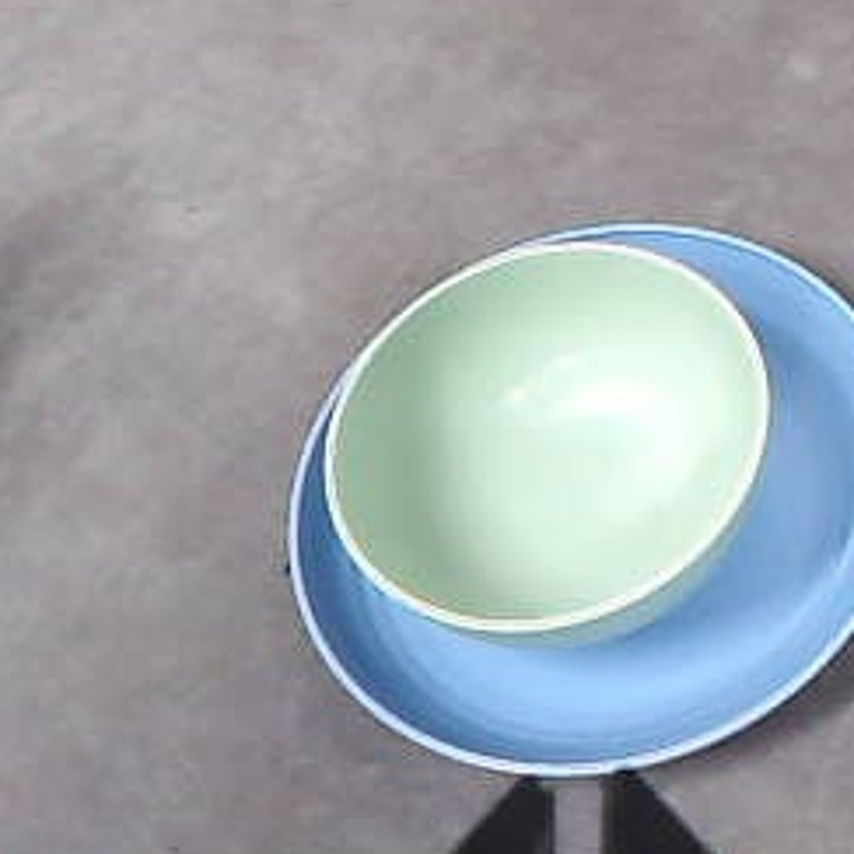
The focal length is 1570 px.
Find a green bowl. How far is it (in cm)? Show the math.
Position in the image: (547, 439)
Edges: (483, 632), (611, 247)
Size in the image = √((611 - 483)² + (632 - 247)²) = 406 px
Actual size ≈ 12.6 cm
Depth = focal length · actual size / size in the image = 1570 · 12.6 / 406 = 48.7 cm
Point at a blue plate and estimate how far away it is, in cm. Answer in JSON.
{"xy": [649, 698], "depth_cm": 46.7}
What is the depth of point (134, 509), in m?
0.562
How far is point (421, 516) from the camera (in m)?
0.494
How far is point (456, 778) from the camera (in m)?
0.479
